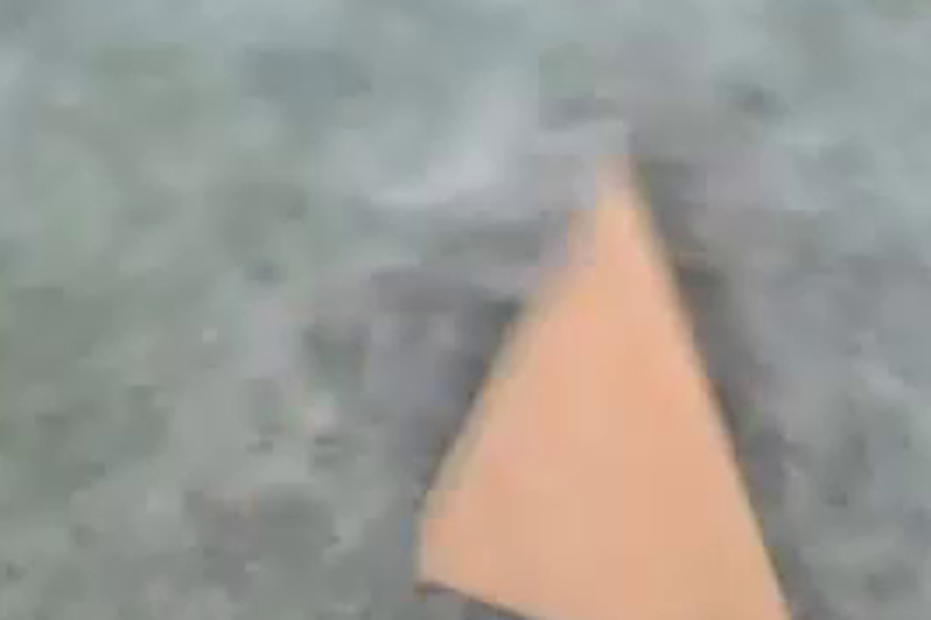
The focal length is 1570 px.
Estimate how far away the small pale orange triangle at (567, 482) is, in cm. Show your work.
Actual size ≈ 2.6 cm
Edge pixels: (423, 532), (724, 430)
Size in pixels = sqrt((724 - 423)^2 + (532 - 430)^2) = 318 px
Depth = focal length * actual size / size in pixels = 1570 * 2.6 / 318 = 12.8 cm
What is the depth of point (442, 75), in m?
0.116
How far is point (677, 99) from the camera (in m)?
0.116
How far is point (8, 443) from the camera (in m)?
0.130
